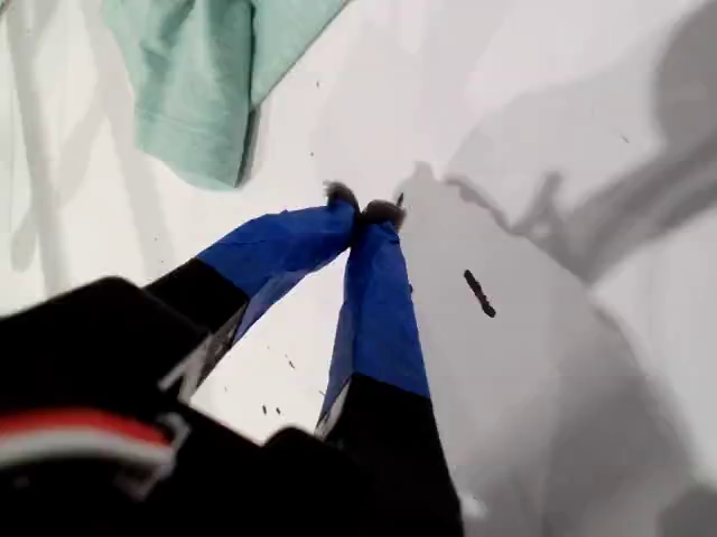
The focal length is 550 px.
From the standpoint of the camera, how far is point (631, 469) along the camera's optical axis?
13.9 centimetres

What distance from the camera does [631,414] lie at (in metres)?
0.14

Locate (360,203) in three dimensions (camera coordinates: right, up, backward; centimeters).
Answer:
(0.2, 2.3, -19.0)

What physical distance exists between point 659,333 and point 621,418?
2.4 cm

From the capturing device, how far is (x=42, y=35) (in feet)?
1.27

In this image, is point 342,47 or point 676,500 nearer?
point 676,500

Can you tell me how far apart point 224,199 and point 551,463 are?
0.571 feet

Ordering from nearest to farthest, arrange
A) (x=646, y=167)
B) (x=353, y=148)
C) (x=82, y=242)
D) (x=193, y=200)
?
1. (x=646, y=167)
2. (x=353, y=148)
3. (x=193, y=200)
4. (x=82, y=242)

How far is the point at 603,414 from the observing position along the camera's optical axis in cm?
14.2

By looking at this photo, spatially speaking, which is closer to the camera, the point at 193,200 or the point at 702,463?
the point at 702,463

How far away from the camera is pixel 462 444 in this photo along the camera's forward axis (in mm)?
171

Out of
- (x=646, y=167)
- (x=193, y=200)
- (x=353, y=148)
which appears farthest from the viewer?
(x=193, y=200)

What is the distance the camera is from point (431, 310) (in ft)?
0.57

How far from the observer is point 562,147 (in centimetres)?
13.9

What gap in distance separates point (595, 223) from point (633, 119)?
25mm

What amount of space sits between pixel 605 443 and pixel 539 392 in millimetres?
20

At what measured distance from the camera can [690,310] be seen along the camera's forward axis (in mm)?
126

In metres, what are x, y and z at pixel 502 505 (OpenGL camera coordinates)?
(0.044, -0.070, -0.164)

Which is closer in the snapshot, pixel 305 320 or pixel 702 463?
pixel 702 463

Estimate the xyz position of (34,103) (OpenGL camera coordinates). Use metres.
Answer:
(-0.238, 0.123, -0.412)

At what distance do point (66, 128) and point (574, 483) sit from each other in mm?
374

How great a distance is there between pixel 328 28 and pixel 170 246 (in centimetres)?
15.2

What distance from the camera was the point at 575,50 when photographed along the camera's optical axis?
0.441ft
